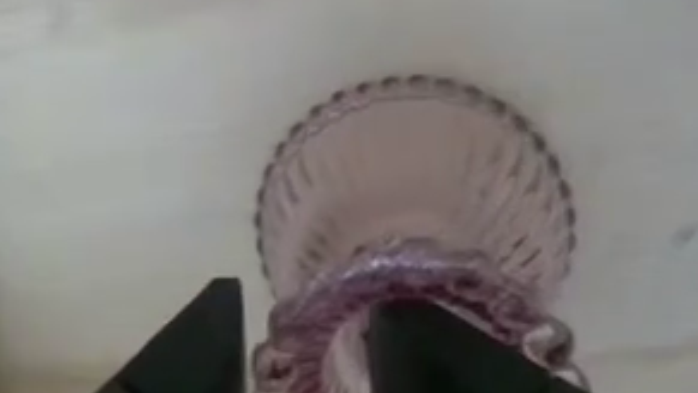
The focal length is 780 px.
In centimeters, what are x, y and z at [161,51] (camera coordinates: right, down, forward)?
(-4.4, -3.4, 17.7)

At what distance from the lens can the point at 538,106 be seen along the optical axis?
0.17m

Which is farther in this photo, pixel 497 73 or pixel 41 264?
pixel 41 264

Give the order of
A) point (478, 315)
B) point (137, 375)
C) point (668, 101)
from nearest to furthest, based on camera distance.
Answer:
1. point (137, 375)
2. point (478, 315)
3. point (668, 101)

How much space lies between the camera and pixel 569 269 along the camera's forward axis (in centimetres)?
18.0

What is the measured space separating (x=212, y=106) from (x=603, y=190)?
0.09 meters

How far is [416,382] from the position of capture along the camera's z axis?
0.283 ft

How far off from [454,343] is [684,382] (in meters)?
0.12

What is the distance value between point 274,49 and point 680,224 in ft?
0.31

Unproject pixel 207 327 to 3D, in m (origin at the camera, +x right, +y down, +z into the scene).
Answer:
(-0.016, 0.015, 0.088)

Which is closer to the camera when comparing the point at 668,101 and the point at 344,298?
the point at 344,298

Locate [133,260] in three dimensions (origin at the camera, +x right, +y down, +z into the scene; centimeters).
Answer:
(-5.5, 1.6, 19.1)

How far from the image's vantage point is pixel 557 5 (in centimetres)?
16.7

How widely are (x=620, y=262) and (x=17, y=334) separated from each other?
15.0 centimetres

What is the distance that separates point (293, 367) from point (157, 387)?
2.9 cm

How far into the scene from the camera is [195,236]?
0.19 m

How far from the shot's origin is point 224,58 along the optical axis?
0.579ft

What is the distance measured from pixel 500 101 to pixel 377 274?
87 millimetres

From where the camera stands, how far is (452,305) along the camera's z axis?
95 mm

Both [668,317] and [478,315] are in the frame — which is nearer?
[478,315]

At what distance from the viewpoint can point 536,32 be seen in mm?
169

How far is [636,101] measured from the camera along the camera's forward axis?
0.561ft

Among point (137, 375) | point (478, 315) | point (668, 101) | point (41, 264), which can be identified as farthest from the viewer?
point (41, 264)
